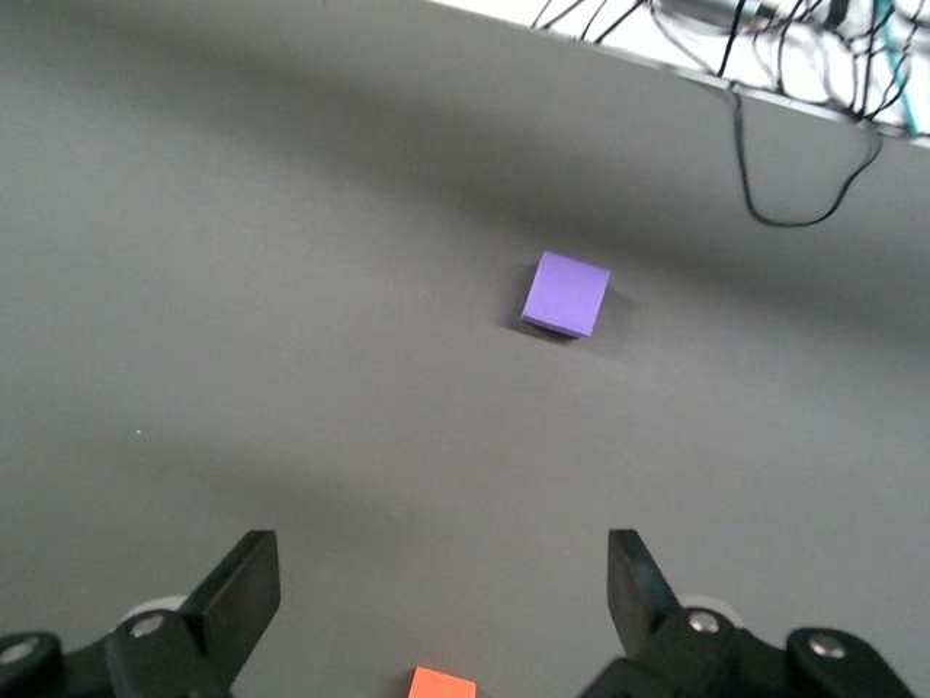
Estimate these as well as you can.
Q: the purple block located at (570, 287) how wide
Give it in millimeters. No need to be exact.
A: 62 mm.
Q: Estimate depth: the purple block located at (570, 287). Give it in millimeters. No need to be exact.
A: 493 mm.
